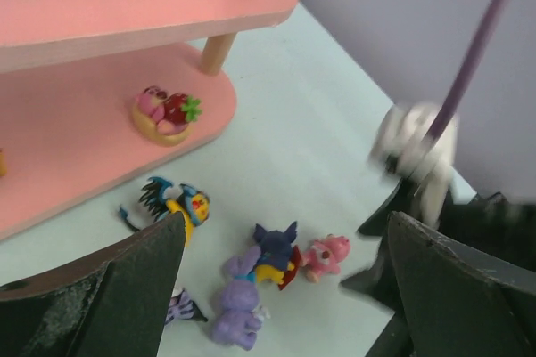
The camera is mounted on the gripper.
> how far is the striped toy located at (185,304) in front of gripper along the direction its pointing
0.018 meters.
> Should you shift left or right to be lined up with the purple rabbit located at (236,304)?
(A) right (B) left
B
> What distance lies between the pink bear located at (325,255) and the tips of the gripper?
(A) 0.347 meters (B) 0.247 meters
B
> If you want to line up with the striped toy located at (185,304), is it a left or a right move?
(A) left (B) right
A
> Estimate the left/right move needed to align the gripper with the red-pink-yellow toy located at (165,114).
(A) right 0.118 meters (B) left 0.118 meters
B
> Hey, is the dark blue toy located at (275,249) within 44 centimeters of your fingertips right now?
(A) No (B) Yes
B
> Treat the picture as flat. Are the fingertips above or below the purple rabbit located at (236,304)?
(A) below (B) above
B
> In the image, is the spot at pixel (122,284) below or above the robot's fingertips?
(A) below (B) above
A
